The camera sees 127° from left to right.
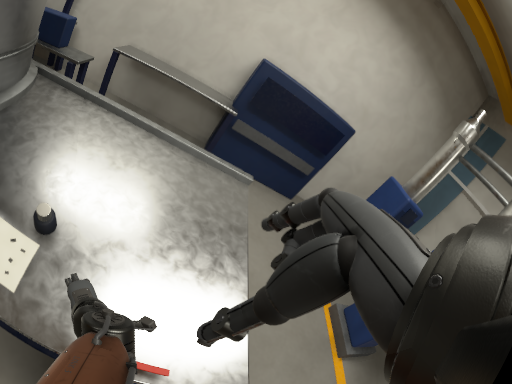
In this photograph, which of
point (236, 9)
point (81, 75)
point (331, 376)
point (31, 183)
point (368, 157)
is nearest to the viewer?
point (31, 183)

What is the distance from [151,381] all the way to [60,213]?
0.60m

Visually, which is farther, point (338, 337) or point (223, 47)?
point (223, 47)

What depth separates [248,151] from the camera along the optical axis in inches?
123.11

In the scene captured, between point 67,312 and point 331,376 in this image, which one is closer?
point 67,312

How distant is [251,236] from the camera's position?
251.6cm

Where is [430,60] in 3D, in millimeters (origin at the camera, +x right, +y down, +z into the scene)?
(2696, -2032, 2421)

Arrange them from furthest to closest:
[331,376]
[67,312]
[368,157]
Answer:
[368,157] → [331,376] → [67,312]

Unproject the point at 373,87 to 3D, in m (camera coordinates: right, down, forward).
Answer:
(1.698, -1.510, 2.795)

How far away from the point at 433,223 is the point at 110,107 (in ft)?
14.77

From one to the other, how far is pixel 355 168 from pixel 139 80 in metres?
3.65

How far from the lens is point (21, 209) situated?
1.563 feet

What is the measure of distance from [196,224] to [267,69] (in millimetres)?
2204

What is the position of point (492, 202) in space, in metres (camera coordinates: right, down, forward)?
(3.649, 0.162, 2.205)

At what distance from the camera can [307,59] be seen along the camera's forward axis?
260.2cm

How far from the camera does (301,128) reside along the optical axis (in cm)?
286.6

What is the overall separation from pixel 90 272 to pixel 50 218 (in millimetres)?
212

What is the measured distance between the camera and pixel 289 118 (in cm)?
278.0

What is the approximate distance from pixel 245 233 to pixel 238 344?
54.8 cm

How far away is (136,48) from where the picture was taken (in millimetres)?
2370

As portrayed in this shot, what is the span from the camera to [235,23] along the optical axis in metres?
2.30

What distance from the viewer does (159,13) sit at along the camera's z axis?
2125 millimetres
